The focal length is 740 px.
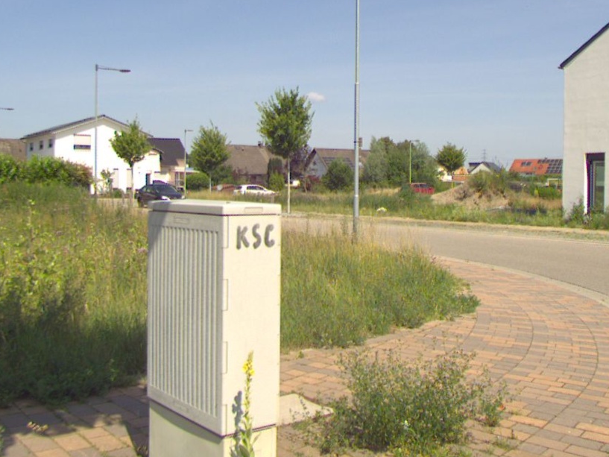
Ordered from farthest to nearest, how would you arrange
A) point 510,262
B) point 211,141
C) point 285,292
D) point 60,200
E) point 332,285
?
point 211,141
point 60,200
point 510,262
point 332,285
point 285,292

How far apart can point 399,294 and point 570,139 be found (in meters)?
23.3

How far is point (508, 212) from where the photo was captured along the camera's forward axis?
29562 mm

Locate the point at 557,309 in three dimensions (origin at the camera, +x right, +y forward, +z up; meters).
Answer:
(3.28, 9.68, -1.00)

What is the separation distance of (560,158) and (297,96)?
38.5 feet

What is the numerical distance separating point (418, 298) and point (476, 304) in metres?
0.89

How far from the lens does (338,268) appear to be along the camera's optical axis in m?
10.0

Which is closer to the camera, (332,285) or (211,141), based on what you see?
(332,285)

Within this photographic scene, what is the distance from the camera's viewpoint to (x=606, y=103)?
1090 inches

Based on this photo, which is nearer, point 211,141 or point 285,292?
point 285,292

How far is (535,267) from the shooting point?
14.7 meters

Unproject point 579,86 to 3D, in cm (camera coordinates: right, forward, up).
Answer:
(1067, 2860, 531)

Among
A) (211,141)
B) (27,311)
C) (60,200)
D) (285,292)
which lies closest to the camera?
(27,311)

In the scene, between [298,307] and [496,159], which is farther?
[496,159]

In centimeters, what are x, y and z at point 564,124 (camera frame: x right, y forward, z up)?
(1018, 2893, 396)

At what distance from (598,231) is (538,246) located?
4417mm

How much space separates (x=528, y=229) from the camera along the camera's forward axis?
74.6ft

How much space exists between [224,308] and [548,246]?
12.9 metres

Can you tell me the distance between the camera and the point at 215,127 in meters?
63.9

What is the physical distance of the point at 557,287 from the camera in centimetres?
1195

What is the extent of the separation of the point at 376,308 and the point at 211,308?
175 cm

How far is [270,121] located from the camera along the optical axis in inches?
1308

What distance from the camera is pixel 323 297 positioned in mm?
8485
